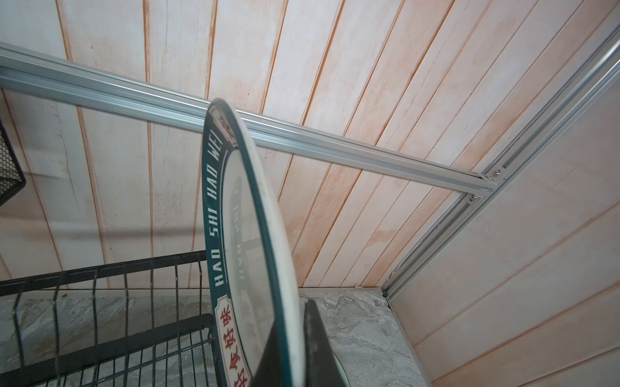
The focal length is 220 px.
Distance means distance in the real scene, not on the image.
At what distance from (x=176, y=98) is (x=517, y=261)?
635 millimetres

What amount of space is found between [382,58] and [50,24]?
0.385m

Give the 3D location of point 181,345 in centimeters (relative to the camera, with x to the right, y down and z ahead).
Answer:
(-20.2, 26.2, 39.0)

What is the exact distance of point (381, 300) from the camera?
2.001 ft

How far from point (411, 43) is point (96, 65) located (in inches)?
15.68

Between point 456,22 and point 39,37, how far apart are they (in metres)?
0.497

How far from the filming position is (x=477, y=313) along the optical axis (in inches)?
18.39

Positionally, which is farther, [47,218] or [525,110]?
[525,110]

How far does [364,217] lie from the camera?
1.604 ft

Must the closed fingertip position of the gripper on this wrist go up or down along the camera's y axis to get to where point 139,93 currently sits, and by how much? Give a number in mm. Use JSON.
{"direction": "up", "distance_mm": 148}

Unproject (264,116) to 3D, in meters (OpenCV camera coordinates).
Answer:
(-0.041, -0.094, 0.296)

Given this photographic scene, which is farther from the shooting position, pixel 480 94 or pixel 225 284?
pixel 480 94

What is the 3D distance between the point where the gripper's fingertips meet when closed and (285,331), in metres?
0.041

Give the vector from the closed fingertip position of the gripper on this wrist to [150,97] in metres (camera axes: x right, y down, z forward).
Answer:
(-0.157, -0.146, 0.143)

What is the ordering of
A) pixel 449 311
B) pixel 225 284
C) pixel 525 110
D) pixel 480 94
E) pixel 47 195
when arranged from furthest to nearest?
pixel 449 311 → pixel 525 110 → pixel 480 94 → pixel 47 195 → pixel 225 284

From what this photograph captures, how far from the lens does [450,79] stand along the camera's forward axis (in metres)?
0.341

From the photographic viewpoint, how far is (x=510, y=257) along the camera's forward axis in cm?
43.0

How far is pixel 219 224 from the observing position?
20.4cm

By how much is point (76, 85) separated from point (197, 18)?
14.2 cm

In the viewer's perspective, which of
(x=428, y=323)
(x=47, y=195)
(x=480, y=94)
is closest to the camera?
(x=47, y=195)

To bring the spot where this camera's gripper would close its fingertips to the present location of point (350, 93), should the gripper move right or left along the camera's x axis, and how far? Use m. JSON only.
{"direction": "right", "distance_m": 0.084}

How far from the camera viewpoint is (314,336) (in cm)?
7.1

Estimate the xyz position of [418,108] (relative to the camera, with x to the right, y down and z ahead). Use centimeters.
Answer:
(20.7, -12.7, 36.1)

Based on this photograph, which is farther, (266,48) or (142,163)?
(142,163)

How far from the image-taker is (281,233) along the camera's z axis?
0.213 feet

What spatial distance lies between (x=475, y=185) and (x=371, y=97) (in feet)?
0.949

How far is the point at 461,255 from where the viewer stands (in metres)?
0.508
